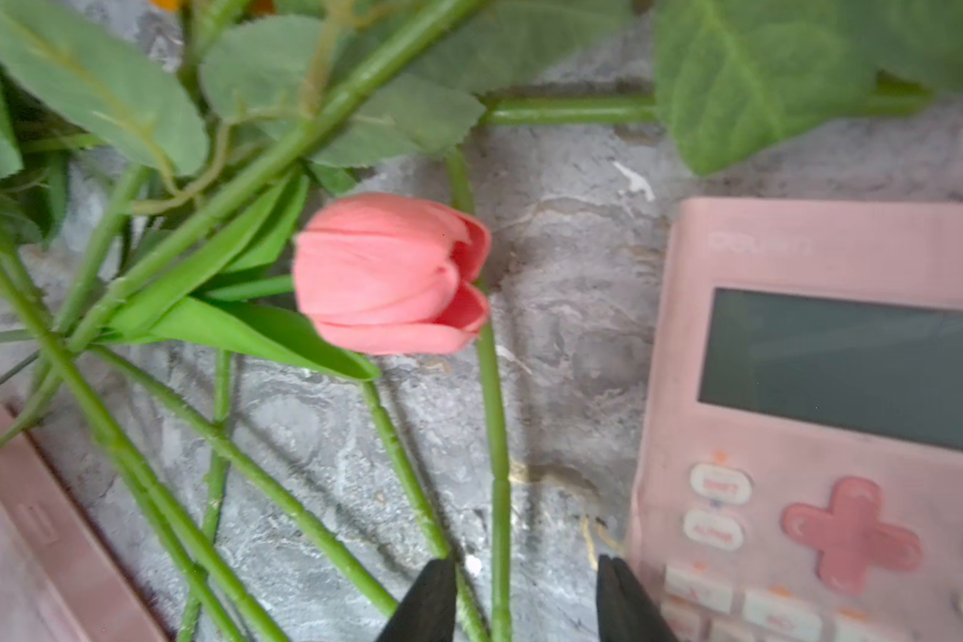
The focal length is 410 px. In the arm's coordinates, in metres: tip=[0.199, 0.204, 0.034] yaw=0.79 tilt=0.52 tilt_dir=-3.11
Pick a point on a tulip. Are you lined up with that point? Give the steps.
Tulip: pixel (392, 273)
Going straight down, the gripper lands at: (568, 521)
Gap right in the image ≈ -0.031 m
Gap up in the image ≈ 0.065 m
Image right, in the arm's axes = (cos(yaw), sin(yaw)) = (cos(0.79), sin(0.79)) = (0.704, 0.710)
Image up, in the arm's axes = (-sin(yaw), cos(yaw)) = (-0.710, 0.704)
Move = gap right * image right + gap up * image up = -0.031 * (0.704, 0.710) + 0.065 * (-0.710, 0.704) = (-0.068, 0.024) m
New position = tip + move = (0.199, 0.204) + (-0.068, 0.024) = (0.131, 0.228) m
Distance to move = sqrt((-0.068)^2 + 0.024^2) = 0.072 m
Lined up (within 0.02 m)? 0.072 >= 0.02, so no
